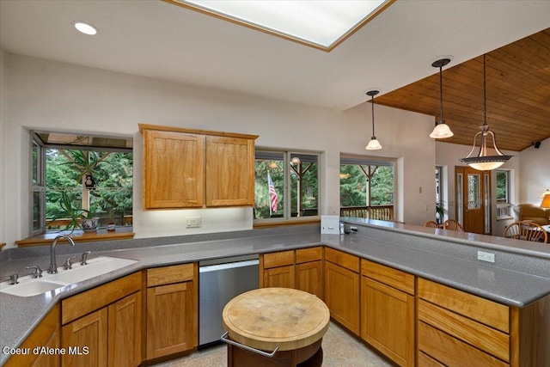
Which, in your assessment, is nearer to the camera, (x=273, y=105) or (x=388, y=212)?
(x=273, y=105)

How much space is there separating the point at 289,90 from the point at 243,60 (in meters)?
0.87

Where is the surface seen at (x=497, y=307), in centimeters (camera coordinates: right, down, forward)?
(128, 71, 142)

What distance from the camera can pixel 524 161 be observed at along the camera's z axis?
7.50 m

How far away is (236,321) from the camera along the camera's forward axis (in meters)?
1.40

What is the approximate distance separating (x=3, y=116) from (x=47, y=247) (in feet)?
3.88

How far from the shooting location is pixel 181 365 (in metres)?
2.13

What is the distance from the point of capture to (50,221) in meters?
2.76

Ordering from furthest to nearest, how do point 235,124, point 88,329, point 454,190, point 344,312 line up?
point 454,190, point 235,124, point 344,312, point 88,329

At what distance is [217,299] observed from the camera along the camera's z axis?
2314 mm

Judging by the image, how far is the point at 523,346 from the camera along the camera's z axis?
4.44 feet

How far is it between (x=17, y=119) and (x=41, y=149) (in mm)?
607

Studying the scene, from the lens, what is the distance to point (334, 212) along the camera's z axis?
3.77 meters

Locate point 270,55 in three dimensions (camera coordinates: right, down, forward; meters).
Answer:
(-0.04, -1.15, 2.21)

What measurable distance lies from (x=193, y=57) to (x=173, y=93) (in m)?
0.69

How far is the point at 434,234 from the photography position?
2.36 meters

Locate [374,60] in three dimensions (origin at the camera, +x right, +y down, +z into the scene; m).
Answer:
(0.92, -1.14, 2.29)

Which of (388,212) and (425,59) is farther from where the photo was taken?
(388,212)

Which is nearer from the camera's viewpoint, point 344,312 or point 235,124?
point 344,312

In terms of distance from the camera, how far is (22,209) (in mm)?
2215

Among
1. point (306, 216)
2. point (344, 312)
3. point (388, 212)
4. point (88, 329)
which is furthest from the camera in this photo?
point (388, 212)

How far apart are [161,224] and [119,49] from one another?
171cm

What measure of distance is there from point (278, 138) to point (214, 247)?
162cm
